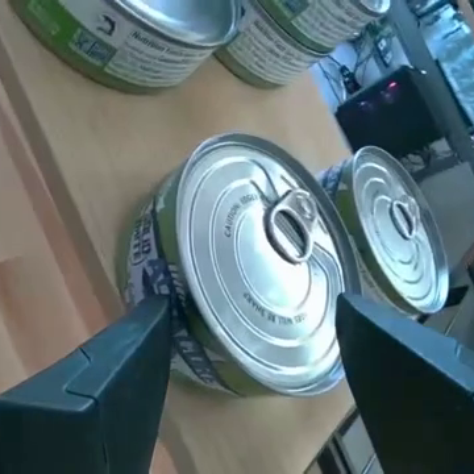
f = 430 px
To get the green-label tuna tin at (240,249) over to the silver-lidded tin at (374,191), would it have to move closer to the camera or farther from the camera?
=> Farther
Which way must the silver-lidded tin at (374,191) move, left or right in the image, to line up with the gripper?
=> Left
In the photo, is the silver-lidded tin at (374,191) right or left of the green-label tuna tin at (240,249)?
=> Right
